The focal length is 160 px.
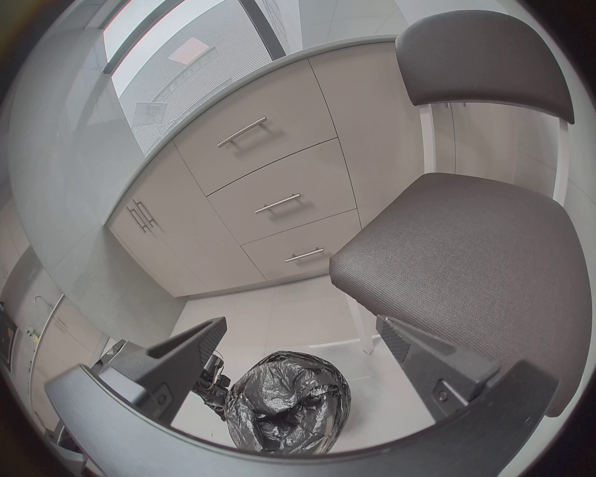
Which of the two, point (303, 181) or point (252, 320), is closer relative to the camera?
point (303, 181)

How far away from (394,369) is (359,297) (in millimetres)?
447

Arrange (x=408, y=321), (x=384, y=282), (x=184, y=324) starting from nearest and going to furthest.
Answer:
(x=408, y=321) < (x=384, y=282) < (x=184, y=324)

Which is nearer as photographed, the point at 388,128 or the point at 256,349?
the point at 388,128

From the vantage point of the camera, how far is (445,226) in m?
0.160

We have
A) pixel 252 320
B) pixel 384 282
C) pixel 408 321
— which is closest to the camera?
pixel 408 321

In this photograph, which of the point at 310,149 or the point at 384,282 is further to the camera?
the point at 310,149

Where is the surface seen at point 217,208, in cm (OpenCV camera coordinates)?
(-27.7, -10.6, 51.1)

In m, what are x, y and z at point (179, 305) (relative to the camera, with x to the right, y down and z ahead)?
(-0.858, 0.478, 0.955)

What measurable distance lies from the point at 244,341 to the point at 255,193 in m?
0.631

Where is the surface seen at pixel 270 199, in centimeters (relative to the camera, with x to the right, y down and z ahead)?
(-8.3, -12.4, 48.7)

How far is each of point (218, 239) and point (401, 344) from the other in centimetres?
64.8

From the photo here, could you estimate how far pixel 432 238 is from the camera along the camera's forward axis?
0.156 meters

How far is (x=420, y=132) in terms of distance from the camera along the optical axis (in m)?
0.332

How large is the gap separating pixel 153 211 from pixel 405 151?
3.067ft

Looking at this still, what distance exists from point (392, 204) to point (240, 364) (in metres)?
0.772

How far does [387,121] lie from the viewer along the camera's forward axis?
33.0 cm

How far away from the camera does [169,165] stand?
0.414 m

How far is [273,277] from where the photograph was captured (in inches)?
28.14

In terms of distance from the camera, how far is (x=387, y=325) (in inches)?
2.96

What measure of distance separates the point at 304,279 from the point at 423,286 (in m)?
0.701

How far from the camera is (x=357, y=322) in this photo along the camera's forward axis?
30.0 centimetres

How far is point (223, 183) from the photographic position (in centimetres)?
45.7
